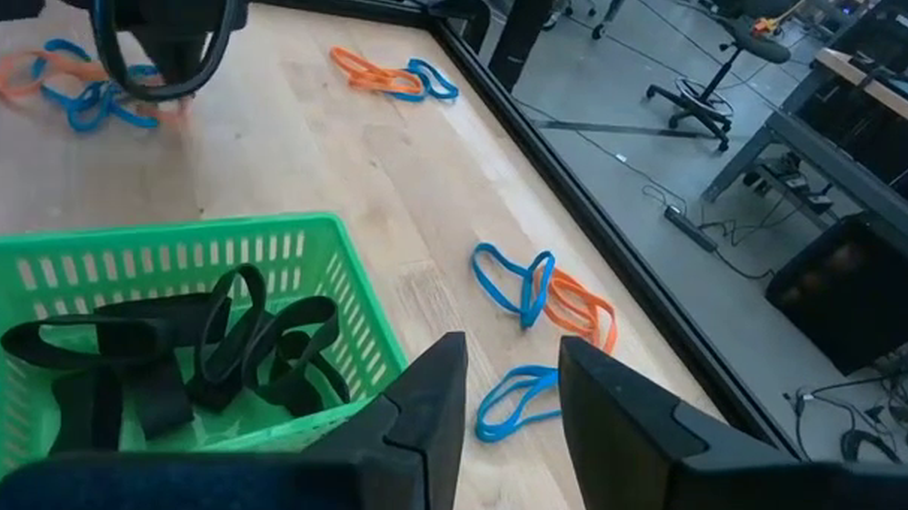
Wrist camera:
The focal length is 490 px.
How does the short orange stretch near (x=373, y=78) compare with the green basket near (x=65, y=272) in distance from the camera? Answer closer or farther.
farther
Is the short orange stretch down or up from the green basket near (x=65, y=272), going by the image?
up
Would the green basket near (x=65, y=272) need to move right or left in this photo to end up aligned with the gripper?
right
